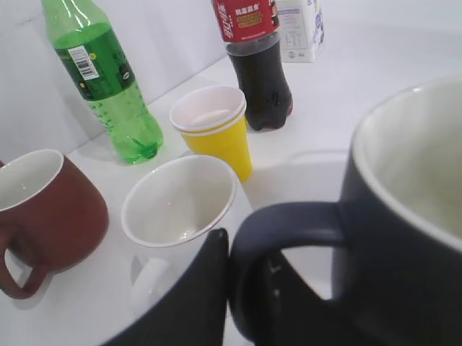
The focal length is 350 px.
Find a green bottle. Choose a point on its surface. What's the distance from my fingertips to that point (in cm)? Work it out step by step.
Where the fingertips would meet: at (239, 265), depth ~ 12.0 cm
Green bottle: at (105, 80), depth ~ 36.2 cm
Forward = object depth - fingertip depth = 36.2 - 12.0 = 24.2 cm
Right of the fingertips ~ -13.0 cm
Down from the fingertips ~ -11.7 cm
Total distance = sqrt(forward**2 + right**2 + down**2) = sqrt(24.2**2 + (-13.0)**2 + (-11.7)**2) = 29.9 cm
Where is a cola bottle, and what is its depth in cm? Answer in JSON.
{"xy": [257, 65], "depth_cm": 36.2}
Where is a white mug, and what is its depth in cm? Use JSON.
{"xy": [177, 206], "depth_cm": 28.0}
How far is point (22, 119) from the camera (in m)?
0.444
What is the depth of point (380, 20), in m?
0.557
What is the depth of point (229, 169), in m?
0.247
